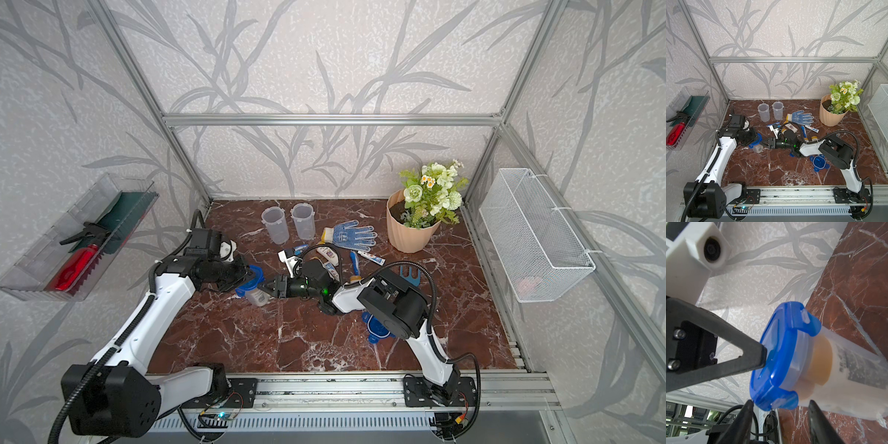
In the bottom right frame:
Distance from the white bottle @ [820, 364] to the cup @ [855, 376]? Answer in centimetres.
Roughly 3.8 cm.
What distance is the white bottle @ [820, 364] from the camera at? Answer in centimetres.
It's about 9.1 cm away.
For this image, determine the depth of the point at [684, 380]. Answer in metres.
Its depth is about 0.089 m.
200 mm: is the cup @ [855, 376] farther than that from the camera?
No.
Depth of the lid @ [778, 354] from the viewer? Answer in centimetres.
8.6 cm.
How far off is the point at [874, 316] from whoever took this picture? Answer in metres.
0.185 m or so.
